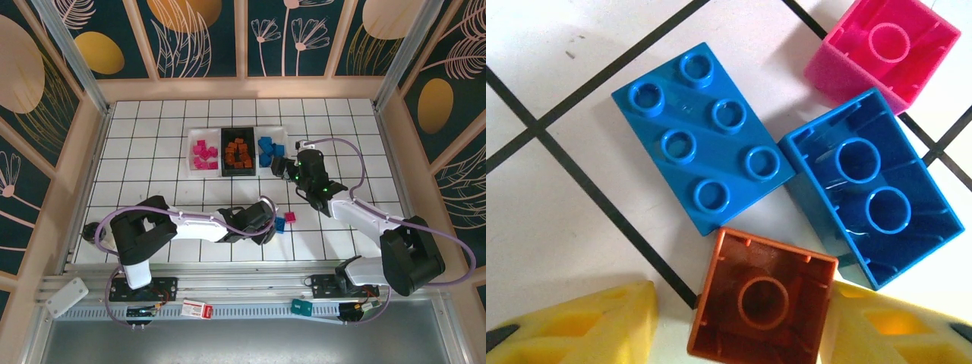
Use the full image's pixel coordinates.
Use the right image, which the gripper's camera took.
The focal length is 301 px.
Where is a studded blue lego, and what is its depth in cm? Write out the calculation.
Position in the image: (703, 136)
Endpoints: (658, 67), (749, 206)
Apparent span = √((749 − 658)² + (206 − 67)²) = 166 px
Physical span ≈ 4.7 cm
Distance = focal length × physical span / apparent span = 301 × 4.7 / 166 = 8.5 cm
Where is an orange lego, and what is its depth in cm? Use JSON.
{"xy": [759, 299], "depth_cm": 8.9}
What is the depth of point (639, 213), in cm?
9.8
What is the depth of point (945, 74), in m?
0.114
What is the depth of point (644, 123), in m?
0.083
